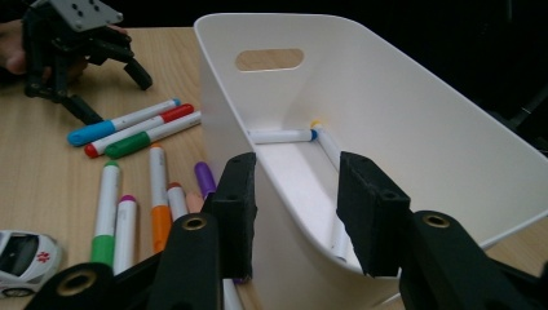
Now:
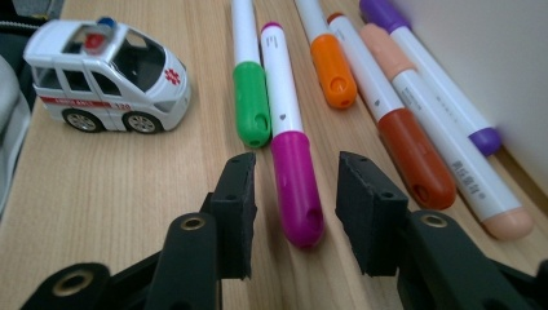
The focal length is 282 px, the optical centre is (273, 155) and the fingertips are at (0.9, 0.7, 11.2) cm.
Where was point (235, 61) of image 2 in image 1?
[96, 231]
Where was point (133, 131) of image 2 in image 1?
[11, 296]
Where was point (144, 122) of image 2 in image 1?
[19, 291]
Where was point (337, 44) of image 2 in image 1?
[168, 211]
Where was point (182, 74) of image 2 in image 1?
[52, 250]
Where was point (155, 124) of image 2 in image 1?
[28, 291]
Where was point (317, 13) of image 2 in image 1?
[160, 185]
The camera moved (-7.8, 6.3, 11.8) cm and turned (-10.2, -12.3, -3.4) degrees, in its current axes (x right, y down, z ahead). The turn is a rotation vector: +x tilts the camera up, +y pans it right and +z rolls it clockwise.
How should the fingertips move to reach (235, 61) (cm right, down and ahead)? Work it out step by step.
In image 1: (96, 231)
Lens distortion: small
Without the rotation = (96, 231) rotated by (10.2, 12.3, 3.4) degrees = (173, 167)
Disparity in y = 167 - 61 = 106 px
Pixels from centre = 167 - 155 = 12 px
Depth = (focal length × move down - pixels from centre × move ahead) / disparity = (282 × 6.3 - 12 × 11.8) / 106 = (1776.6 - 141.6) / 106 = 1635 / 106 = 15.4 cm
Right of the camera = (x - centre x) × depth / focal length = (235 - 273) × 15.4 / 282 = -2.1 cm
Down from the camera = (y - centre y) × depth / focal length = (61 - 155) × 15.4 / 282 = -5.1 cm
From the fingertips = (right, down, depth) - fingertips = (-2.1, -5.1, 15.4) - (0.9, 0.7, 11.2) = (-3.0, -5.8, 4.2) cm
Is that point where the fingertips would close? no
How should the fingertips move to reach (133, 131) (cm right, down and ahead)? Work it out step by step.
In image 1: (11, 296)
Lens distortion: small
Without the rotation = (11, 296) rotated by (10.2, 12.3, 3.4) degrees = (112, 212)
Disparity in y = 212 - 131 = 81 px
Pixels from centre = 212 - 155 = 57 px
Depth = (focal length × move down - pixels from centre × move ahead) / disparity = (282 × 6.3 - 57 × 11.8) / 81 = (1776.6 - 672.6) / 81 = 1104 / 81 = 13.6 cm
Right of the camera = (x - centre x) × depth / focal length = (133 - 273) × 13.6 / 282 = -6.8 cm
Down from the camera = (y - centre y) × depth / focal length = (131 - 155) × 13.6 / 282 = -1.2 cm
From the fingertips = (right, down, depth) - fingertips = (-6.8, -1.2, 13.6) - (0.9, 0.7, 11.2) = (-7.7, -1.9, 2.4) cm
Is that point where the fingertips would close? no
